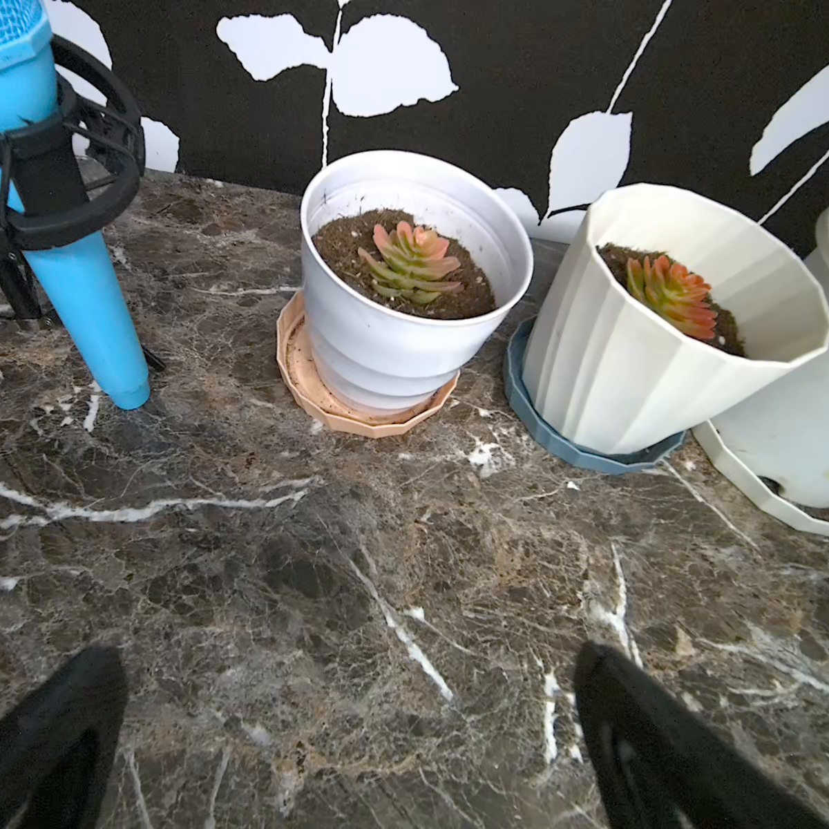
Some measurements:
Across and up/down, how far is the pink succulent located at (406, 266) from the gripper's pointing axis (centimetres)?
3.4 cm right, then 3.3 cm up
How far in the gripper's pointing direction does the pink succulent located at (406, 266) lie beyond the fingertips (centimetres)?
20.7 cm
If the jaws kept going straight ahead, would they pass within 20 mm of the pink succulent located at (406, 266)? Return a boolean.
false
